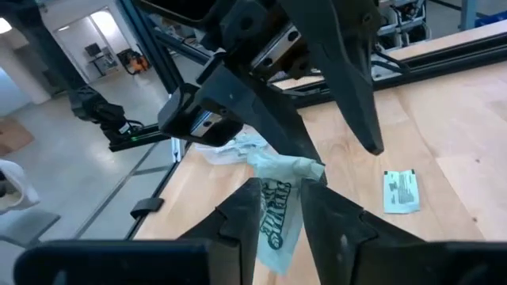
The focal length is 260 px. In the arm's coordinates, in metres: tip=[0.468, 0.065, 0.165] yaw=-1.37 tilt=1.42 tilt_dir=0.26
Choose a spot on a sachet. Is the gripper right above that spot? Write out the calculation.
Sachet: pixel (276, 210)
Going straight down, the gripper lands at: (291, 216)
Error right in the image ≈ -0.005 m
Error up in the image ≈ 0.000 m
Image right, in the arm's axes = (cos(yaw), sin(yaw)) = (cos(-1.37), sin(-1.37)) = (0.199, -0.980)
Image up, in the arm's axes = (-sin(yaw), cos(yaw)) = (0.980, 0.199)
Move = error right * image right + error up * image up = -0.005 * (0.199, -0.980) + 0.000 * (0.980, 0.199) = (-0.001, 0.005) m
Goal = tip + move = (0.468, 0.065) + (-0.001, 0.005) = (0.467, 0.070) m
Length of the move = sqrt((-0.001)^2 + 0.005^2) = 0.005 m
Lined up (within 0.02 m)? 0.005 < 0.02, so yes
